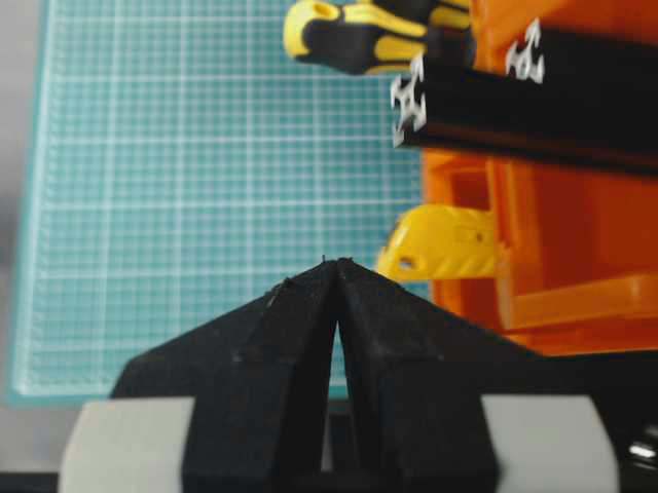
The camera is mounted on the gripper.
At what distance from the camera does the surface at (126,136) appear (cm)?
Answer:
Approximately 46.6 cm.
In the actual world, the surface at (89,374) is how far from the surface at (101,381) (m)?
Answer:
approx 0.009 m
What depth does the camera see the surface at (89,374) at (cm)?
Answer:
Its depth is about 43.4 cm.
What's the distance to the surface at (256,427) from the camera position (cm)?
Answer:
Approximately 7.8 cm.
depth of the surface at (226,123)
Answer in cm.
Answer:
I'd say 46.9 cm.
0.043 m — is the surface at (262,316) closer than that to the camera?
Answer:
No.
